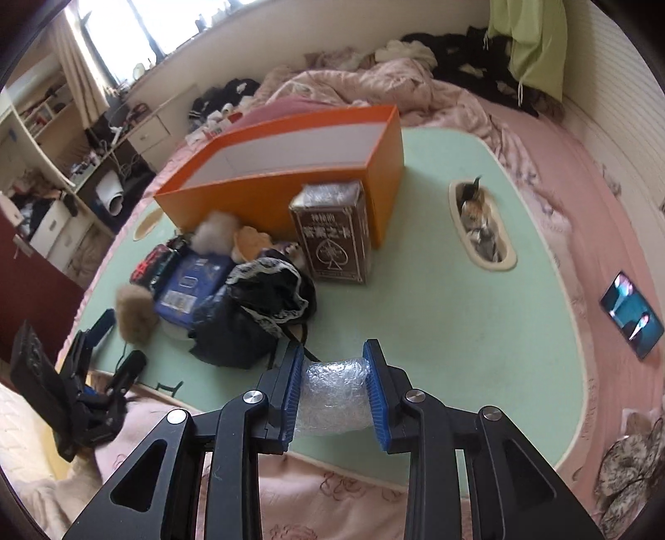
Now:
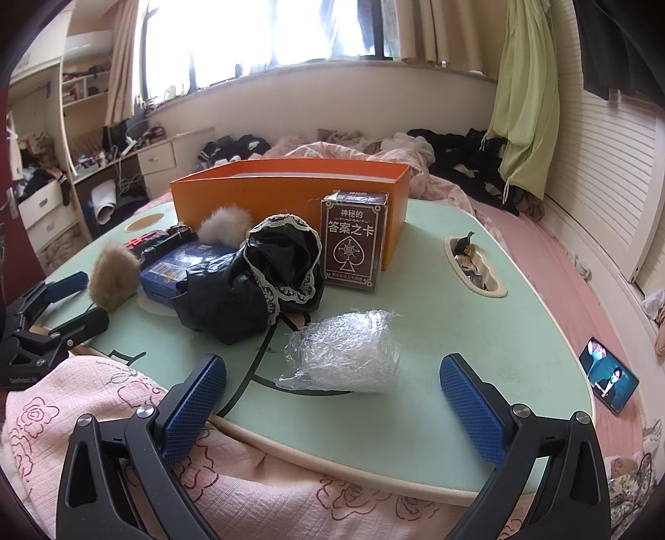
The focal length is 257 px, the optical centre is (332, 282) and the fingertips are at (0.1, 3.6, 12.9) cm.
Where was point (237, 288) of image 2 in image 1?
[237, 326]
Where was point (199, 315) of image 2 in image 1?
[213, 356]
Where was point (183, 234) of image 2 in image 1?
[181, 250]
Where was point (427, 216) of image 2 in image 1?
[430, 151]
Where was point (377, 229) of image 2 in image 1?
[353, 230]
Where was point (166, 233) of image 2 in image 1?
[166, 249]
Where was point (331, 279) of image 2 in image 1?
[322, 277]
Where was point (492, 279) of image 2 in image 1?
[501, 242]
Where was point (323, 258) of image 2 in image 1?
[308, 261]
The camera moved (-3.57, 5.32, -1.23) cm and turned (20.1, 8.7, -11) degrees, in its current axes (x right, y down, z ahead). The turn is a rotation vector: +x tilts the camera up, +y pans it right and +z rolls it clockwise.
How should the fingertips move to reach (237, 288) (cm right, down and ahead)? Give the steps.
Same point in image 1: (237, 326)
Lens distortion: small
Without the rotation = (237, 326) rotated by (-20.1, -8.7, 11) degrees = (156, 408)
Shift in y = 408 - 288 = 120 px
Pixels from centre = 408 - 282 = 126 px
Depth = (focal length * move down - pixels from centre * move ahead) / shift = (257 * 5.32 - 126 * (-1.23)) / 120 = (1367.24 - (-154.98)) / 120 = 1522.22 / 120 = 12.7 cm
Right of the camera: about -4.9 cm
Down from the camera: about 0.3 cm
From the fingertips = (right, down, depth) - fingertips = (-4.9, 0.3, 12.7) - (0.1, 3.6, 12.9) = (-5.0, -3.3, -0.2) cm
If I closed now, would that point be between the fingertips? no
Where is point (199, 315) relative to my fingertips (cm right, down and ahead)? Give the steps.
Same point in image 1: (213, 356)
Lens distortion: noticeable, but triangulation still works here
Without the rotation = (213, 356) rotated by (-20.1, -8.7, 11) degrees = (107, 446)
Shift in y = 446 - 315 = 131 px
Pixels from centre = 446 - 282 = 164 px
Depth = (focal length * move down - pixels from centre * move ahead) / shift = (257 * 5.32 - 164 * (-1.23)) / 131 = (1367.24 - (-201.72)) / 131 = 1568.96 / 131 = 12.0 cm
Right of the camera: about -6.9 cm
Down from the camera: about 1.7 cm
From the fingertips = (right, down, depth) - fingertips = (-6.9, 1.7, 12.0) - (0.1, 3.6, 12.9) = (-7.0, -1.9, -0.9) cm
If I closed now, would that point be between the fingertips? no
